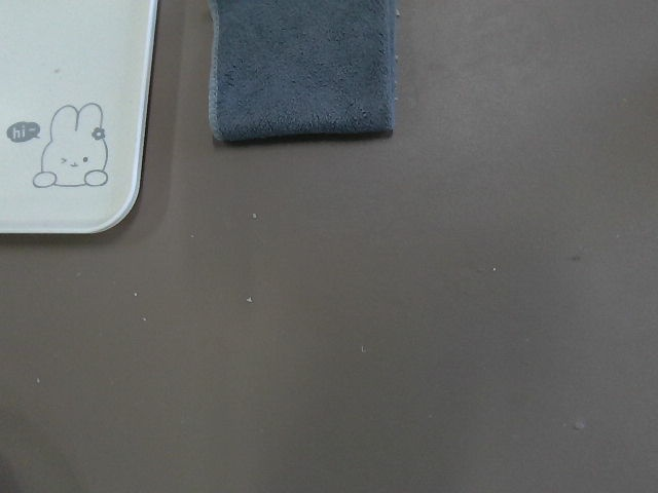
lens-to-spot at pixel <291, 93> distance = 314 mm
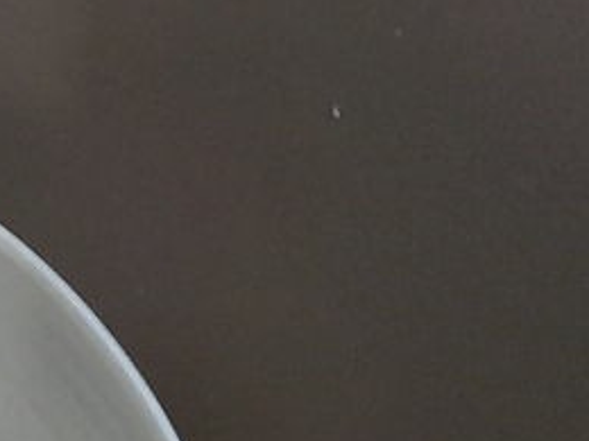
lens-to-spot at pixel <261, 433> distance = 209 mm
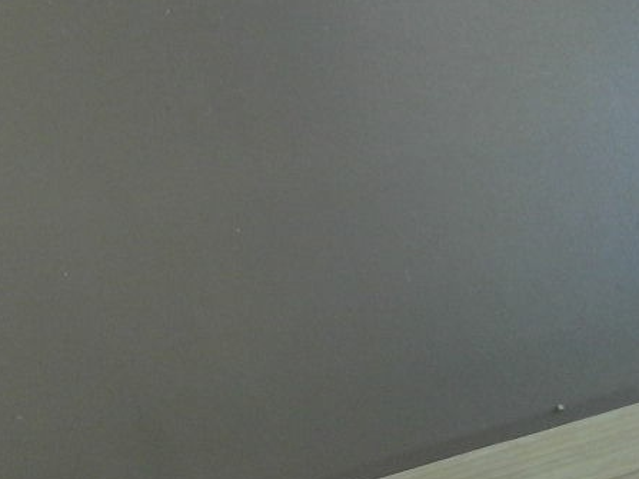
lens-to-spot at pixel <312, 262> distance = 258 mm
